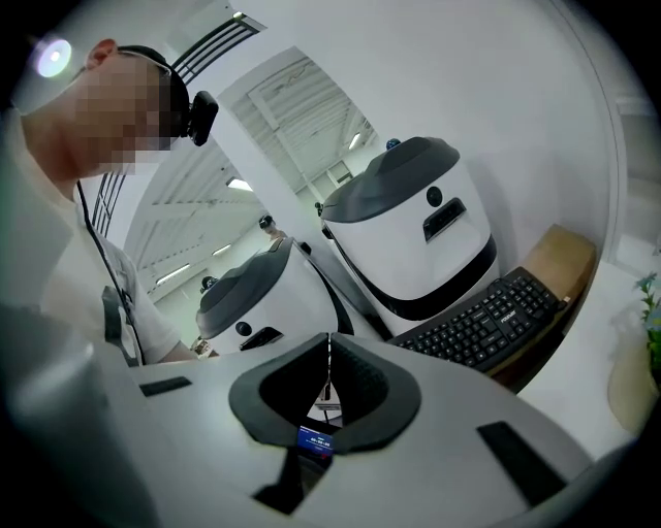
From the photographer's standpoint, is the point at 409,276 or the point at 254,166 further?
the point at 254,166

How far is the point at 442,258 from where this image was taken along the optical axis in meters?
0.397

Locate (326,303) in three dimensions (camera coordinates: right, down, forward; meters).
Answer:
(-0.005, 0.162, 0.563)

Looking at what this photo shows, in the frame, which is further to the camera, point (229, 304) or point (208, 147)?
point (208, 147)

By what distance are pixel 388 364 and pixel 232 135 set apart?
1.529 meters

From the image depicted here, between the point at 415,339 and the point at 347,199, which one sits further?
the point at 347,199

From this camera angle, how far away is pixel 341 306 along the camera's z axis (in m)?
0.620

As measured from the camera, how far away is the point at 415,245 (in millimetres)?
388

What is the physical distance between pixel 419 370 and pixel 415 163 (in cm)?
44.6

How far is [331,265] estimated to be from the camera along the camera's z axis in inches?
46.71

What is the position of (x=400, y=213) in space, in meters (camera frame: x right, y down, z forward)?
(0.181, -0.116, 0.365)

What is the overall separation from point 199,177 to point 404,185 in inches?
111.52

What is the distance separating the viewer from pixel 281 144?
271.3 cm

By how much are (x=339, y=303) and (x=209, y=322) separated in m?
0.480

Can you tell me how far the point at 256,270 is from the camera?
0.449 m

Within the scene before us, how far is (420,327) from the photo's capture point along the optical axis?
0.319 meters

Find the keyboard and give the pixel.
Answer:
[484,320]

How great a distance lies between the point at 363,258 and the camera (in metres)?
0.490
